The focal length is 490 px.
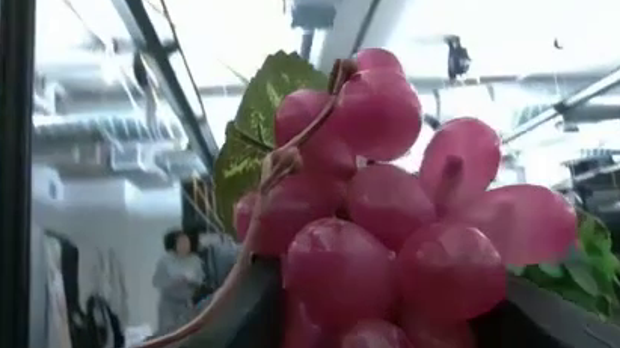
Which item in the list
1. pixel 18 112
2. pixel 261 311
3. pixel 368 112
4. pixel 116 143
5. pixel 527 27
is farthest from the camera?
pixel 116 143

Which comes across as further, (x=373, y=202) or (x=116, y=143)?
(x=116, y=143)

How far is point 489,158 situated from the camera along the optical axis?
101mm

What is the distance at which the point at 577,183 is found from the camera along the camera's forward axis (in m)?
5.026

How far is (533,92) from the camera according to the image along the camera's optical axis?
4.810 m

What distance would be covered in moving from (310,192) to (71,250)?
4.984 meters

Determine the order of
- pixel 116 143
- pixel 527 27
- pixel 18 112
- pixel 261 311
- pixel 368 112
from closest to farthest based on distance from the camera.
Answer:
pixel 261 311
pixel 368 112
pixel 18 112
pixel 527 27
pixel 116 143

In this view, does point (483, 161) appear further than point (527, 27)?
No

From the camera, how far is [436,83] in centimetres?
486.9

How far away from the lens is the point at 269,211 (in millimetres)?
104

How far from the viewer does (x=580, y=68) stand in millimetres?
4515

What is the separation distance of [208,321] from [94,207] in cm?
503.3

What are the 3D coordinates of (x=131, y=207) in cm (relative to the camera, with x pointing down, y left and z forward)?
(32.3, 171.2, 476.4)

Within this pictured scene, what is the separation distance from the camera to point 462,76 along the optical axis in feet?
15.586

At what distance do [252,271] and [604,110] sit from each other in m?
5.717

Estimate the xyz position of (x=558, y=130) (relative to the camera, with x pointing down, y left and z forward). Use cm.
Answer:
(-46.3, -263.8, 505.7)

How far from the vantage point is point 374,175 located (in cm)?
10.0

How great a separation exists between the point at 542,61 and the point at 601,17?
67.6cm

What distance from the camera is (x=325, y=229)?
0.310 feet

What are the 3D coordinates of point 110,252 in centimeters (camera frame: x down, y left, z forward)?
(73.9, 186.6, 463.0)

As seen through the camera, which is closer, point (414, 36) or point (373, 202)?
point (373, 202)

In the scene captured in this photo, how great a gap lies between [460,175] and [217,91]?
458.3cm
